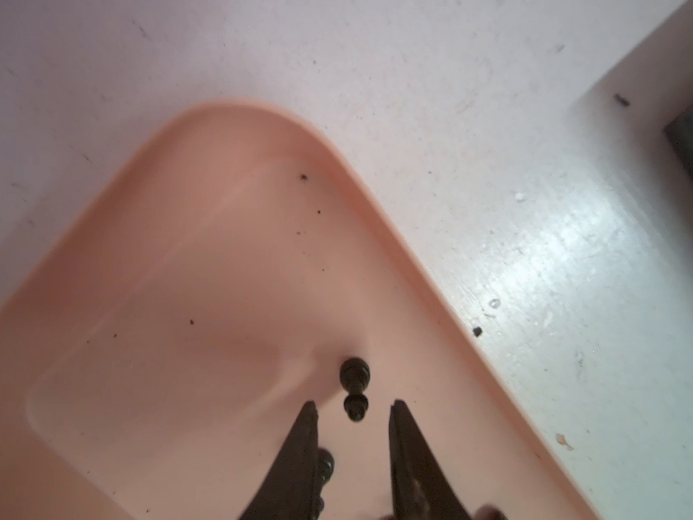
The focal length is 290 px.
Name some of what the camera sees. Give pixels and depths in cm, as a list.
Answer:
- pink tray (203, 202): 9.9 cm

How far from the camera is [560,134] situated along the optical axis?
91mm

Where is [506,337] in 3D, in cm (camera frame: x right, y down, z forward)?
(6.2, 2.8, 11.2)

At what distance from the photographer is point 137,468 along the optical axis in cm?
13.6

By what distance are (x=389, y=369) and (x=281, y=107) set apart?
0.097 metres

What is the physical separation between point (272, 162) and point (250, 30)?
37 mm

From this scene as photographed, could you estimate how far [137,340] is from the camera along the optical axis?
118 millimetres

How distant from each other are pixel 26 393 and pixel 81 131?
10.6 cm

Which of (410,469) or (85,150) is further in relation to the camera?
(85,150)

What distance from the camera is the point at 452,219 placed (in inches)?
3.97

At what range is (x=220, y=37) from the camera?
0.090 m

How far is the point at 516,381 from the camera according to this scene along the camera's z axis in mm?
117

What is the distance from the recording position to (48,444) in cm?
13.5

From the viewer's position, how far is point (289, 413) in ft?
0.405

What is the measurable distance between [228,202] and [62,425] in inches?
4.93

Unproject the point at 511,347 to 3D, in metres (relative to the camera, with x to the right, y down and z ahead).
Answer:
(0.065, 0.032, 0.113)

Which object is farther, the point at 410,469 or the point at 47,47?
the point at 47,47
